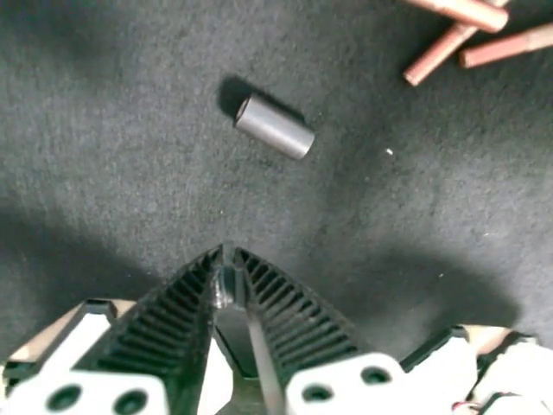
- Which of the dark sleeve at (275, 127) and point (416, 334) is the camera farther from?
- Point (416, 334)
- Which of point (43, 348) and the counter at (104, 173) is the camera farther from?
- Point (43, 348)
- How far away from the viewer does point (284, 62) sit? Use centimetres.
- 17.4 centimetres
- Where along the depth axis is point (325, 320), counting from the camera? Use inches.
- 3.7 inches
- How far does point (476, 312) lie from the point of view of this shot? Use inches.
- 9.2 inches
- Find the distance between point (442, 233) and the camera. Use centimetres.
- 21.3 centimetres
